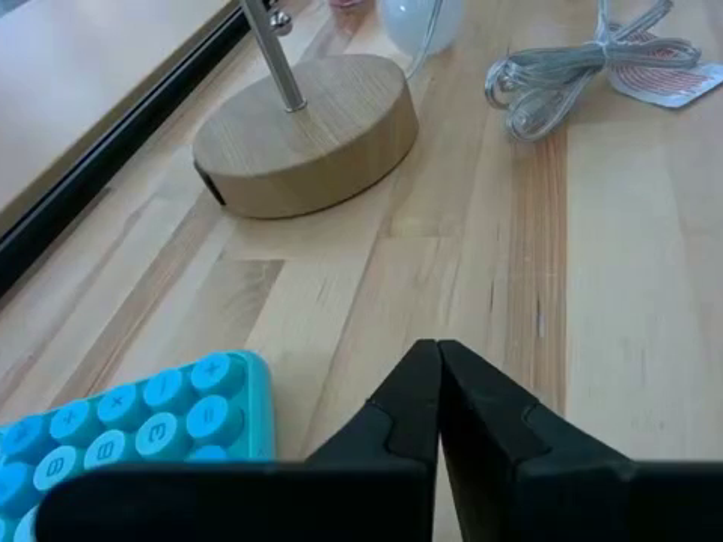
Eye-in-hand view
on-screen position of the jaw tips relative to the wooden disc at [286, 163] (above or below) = below
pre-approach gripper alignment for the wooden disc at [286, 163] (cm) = left by 6.6, up by 2.4
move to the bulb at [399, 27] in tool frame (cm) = left by 0.6, up by 10.6, forward by 30.9
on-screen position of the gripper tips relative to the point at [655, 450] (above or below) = above
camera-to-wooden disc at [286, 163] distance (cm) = 25.3
